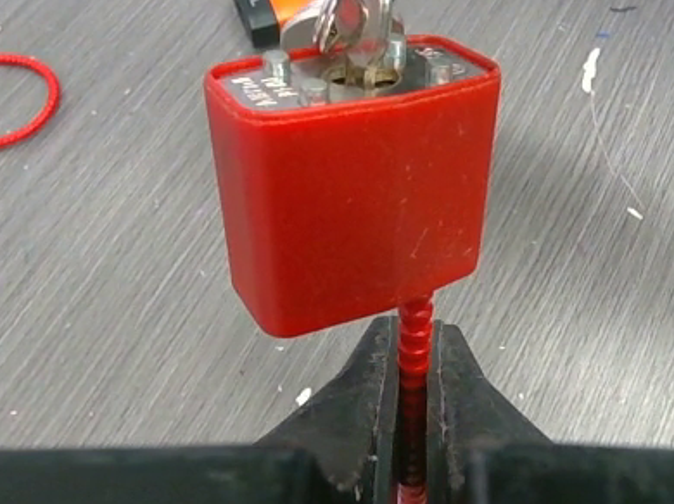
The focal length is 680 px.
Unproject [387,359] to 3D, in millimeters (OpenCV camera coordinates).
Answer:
(9, 18, 114)

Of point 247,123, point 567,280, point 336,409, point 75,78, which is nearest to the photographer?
point 247,123

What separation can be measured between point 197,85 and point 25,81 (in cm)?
9.8

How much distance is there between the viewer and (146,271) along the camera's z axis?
343 mm

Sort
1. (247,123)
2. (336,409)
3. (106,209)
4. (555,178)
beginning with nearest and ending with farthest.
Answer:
(247,123) → (336,409) → (555,178) → (106,209)

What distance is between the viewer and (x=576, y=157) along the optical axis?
0.34 meters

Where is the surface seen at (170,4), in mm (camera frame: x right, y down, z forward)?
(-98, -147, 416)

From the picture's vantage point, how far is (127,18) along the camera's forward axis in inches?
16.34

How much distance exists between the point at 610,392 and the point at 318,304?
24.7 centimetres

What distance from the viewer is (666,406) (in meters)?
0.28

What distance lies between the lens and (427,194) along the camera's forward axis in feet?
0.27

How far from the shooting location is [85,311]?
0.34 metres

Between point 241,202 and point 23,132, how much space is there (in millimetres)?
346

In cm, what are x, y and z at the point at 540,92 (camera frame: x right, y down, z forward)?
(11.1, -8.7, 36.1)

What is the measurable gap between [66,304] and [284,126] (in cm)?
30.0

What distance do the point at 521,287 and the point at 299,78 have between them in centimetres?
25.7

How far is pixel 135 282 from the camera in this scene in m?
0.34

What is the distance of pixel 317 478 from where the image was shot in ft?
0.13

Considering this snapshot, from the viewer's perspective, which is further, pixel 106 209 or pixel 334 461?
pixel 106 209

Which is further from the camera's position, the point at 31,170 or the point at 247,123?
the point at 31,170

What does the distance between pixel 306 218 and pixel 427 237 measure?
0.057ft

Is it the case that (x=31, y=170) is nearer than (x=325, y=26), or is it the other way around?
(x=325, y=26)

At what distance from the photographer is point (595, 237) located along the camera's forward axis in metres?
0.32
